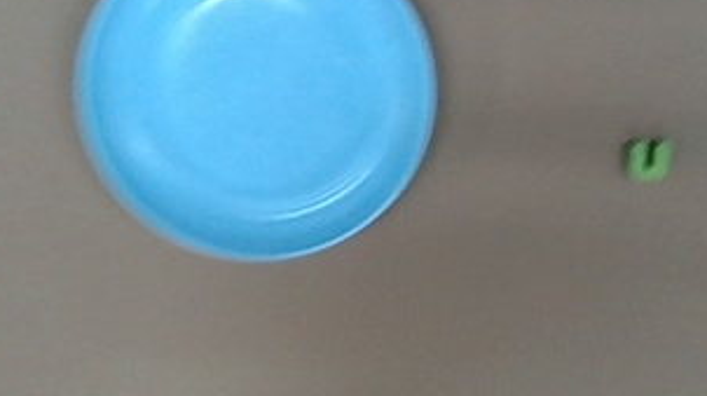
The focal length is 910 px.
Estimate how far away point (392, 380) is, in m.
0.60
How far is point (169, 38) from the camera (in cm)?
52.6
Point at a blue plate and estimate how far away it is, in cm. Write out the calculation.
Location: (254, 73)
Opposite edges: (78, 90), (436, 90)
Size in the image = 436 - 78 = 358 px
Actual size ≈ 20.3 cm
Distance from the camera = focal length · actual size / size in the image = 910 · 20.3 / 358 = 51.6 cm
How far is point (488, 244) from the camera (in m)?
0.58
